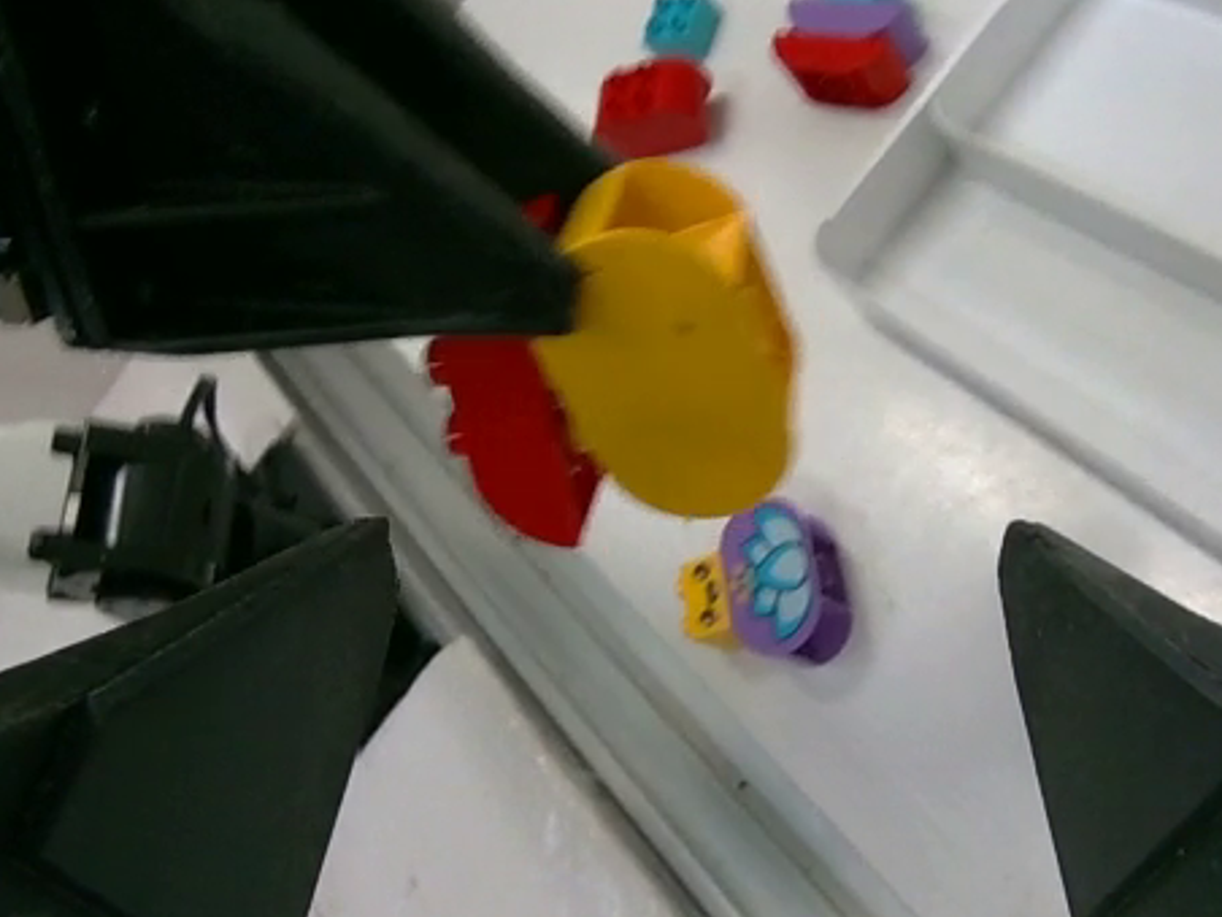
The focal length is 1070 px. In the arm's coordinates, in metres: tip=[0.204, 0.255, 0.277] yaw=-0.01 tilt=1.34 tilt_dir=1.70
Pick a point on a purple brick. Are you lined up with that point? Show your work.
Purple brick: pixel (834, 17)
Going straight down, the gripper lands at: (1114, 749)
Gap right in the picture ≈ -0.073 m
Gap up in the picture ≈ 0.323 m
Picture right, in the arm's axes = (cos(yaw), sin(yaw)) = (cos(-0.01), sin(-0.01)) = (1.000, -0.010)
Picture up, in the arm's axes = (-sin(yaw), cos(yaw)) = (0.010, 1.000)
Move = gap right * picture right + gap up * picture up = -0.073 * (1.000, -0.010) + 0.323 * (0.010, 1.000) = (-0.070, 0.324) m
Target = tip + move = (0.204, 0.255) + (-0.070, 0.324) = (0.134, 0.579) m
Length of the move = sqrt((-0.070)^2 + 0.324^2) = 0.331 m
Lined up (within 0.02 m)? 0.331 >= 0.02, so no
